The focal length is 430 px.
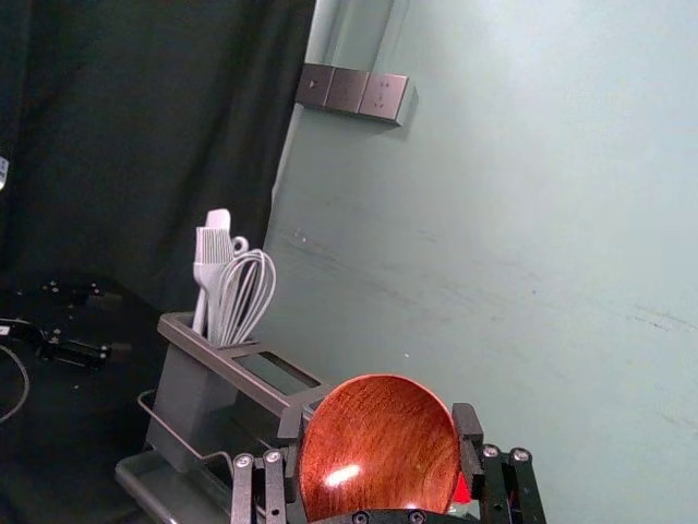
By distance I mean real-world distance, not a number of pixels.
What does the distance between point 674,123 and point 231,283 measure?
0.706m

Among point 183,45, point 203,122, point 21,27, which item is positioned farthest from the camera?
point 203,122

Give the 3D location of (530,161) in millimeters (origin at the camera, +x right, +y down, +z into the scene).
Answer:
(324, -181, 761)

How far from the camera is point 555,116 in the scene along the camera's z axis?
2.425 feet

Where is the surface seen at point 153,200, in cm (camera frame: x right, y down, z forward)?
(-41.0, -13.2, 89.9)

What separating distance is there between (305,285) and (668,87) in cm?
76.0

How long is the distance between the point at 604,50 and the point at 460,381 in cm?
62.5

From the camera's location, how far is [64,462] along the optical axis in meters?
0.390

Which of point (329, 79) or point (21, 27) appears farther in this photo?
point (329, 79)

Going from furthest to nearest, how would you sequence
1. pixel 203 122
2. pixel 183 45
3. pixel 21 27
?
1. pixel 203 122
2. pixel 183 45
3. pixel 21 27

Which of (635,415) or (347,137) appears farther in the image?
(347,137)

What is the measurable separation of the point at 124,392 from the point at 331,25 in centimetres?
85.1

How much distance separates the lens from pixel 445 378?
2.749 feet

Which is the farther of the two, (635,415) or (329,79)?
(329,79)

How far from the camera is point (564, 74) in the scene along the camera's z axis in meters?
0.732

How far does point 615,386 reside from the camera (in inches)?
27.37

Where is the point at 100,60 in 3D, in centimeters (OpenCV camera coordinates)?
(-43.0, -35.1, 73.8)

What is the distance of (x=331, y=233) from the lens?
97.1 centimetres

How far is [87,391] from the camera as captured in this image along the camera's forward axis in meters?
0.503

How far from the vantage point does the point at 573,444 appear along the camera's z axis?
0.726 m

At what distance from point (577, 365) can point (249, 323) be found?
1.973ft

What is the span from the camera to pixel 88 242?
848mm

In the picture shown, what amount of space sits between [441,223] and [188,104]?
1.853 ft
